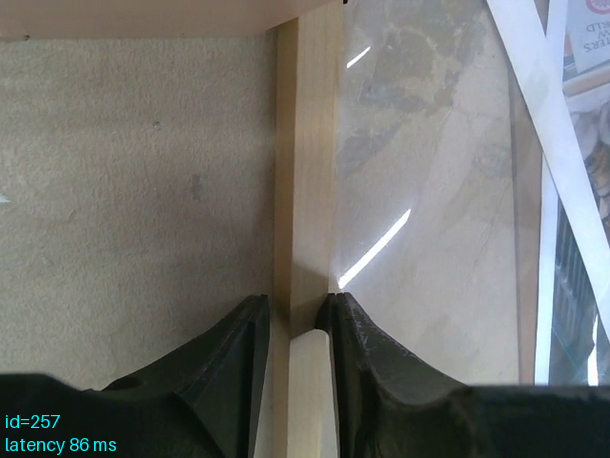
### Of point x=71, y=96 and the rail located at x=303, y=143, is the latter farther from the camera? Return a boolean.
True

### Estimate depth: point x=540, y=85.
Point x=540, y=85 has a depth from the camera of 19.6 cm.

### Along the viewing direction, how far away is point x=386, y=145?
Judging by eye, point x=386, y=145 is 16.3 cm from the camera.

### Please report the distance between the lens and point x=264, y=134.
Point x=264, y=134 has a depth from the camera of 13.8 cm.

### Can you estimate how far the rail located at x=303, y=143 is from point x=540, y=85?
In the real scene, point x=540, y=85 and the rail located at x=303, y=143 are separated by 13.7 cm, point to point.

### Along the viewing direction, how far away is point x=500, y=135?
The scene depth at point x=500, y=135 is 19.1 cm.

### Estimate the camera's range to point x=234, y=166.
Point x=234, y=166 appears at a camera distance of 13.7 cm.

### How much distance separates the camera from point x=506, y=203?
The distance between the lens and point x=506, y=203 is 20.5 cm.

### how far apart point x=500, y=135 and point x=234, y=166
A string stretched from point x=500, y=135 to point x=234, y=166 would measure 13.1 cm.

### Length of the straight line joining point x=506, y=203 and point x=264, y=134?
The segment joining point x=506, y=203 and point x=264, y=134 has a length of 13.6 cm.

